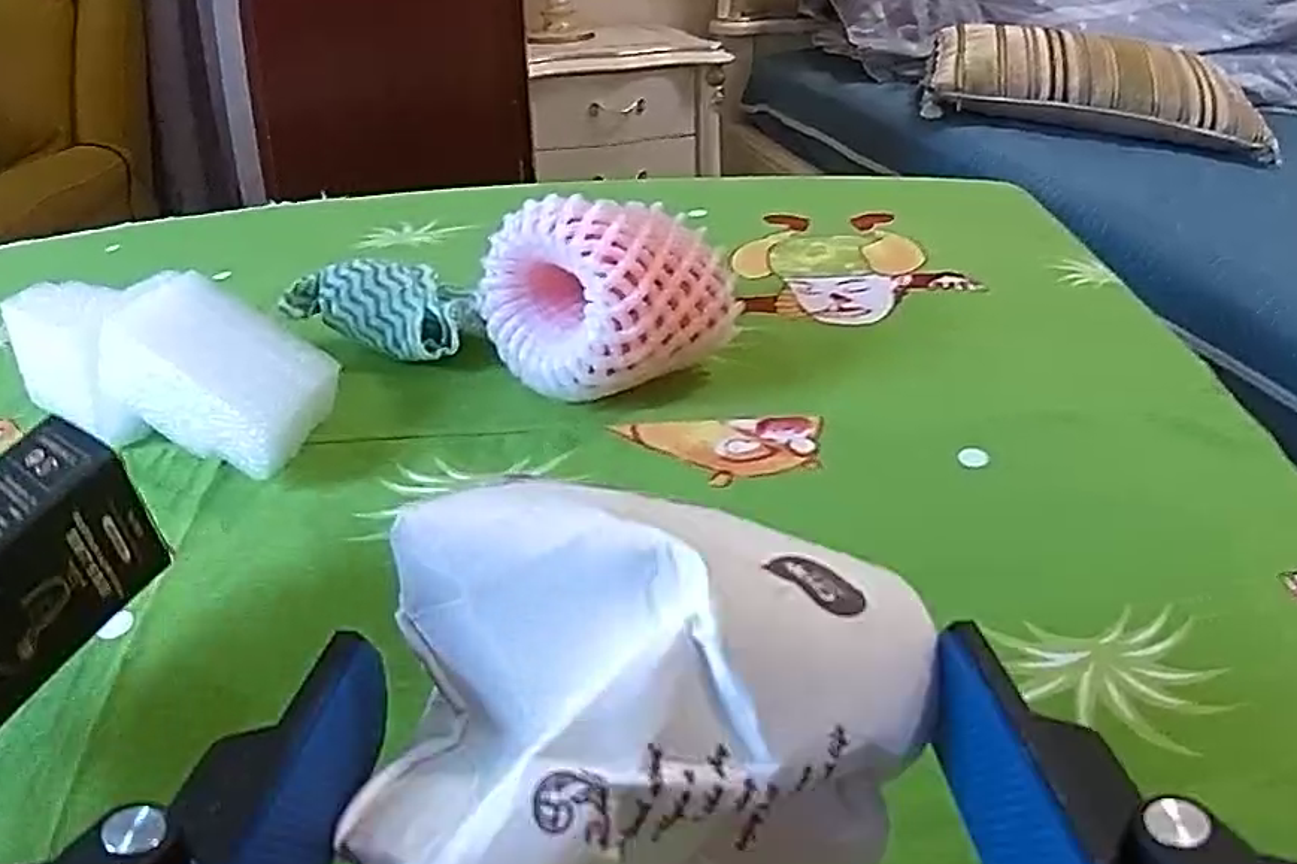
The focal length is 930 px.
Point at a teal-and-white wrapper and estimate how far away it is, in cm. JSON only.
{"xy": [375, 309], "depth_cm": 36.7}
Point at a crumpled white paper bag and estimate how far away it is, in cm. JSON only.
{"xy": [645, 743], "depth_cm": 9.2}
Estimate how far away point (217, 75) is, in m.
1.645
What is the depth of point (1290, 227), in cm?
89.6
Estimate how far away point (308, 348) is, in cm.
31.8
